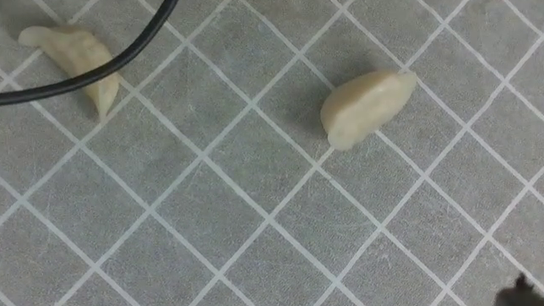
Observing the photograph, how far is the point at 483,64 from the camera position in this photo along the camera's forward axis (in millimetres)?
453

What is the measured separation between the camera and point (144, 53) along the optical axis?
40.2cm

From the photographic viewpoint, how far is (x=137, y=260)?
15.02 inches

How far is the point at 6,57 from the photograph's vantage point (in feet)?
1.260

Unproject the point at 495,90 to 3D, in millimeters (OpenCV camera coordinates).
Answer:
(130, -37, 451)

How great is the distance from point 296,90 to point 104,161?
0.363ft

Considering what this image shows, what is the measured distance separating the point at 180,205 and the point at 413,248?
0.130 m

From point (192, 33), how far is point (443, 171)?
159 millimetres

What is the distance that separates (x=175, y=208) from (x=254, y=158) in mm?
50

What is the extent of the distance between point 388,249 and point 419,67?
0.351 feet

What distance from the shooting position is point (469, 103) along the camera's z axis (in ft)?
1.462

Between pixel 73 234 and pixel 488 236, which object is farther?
pixel 488 236

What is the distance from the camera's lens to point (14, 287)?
14.40 inches

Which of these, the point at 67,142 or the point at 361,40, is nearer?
the point at 67,142

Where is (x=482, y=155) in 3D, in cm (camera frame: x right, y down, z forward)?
(12.0, 0.1, 44.1)

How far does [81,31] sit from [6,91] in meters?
0.049

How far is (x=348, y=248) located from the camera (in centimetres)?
41.1

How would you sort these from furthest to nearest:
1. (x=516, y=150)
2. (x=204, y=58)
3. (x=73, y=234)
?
(x=516, y=150) → (x=204, y=58) → (x=73, y=234)

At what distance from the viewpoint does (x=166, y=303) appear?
381mm

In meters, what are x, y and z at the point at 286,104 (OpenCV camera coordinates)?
(0.008, -0.026, 0.417)

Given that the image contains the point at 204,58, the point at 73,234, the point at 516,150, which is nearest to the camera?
the point at 73,234

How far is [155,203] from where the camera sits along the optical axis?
15.32 inches
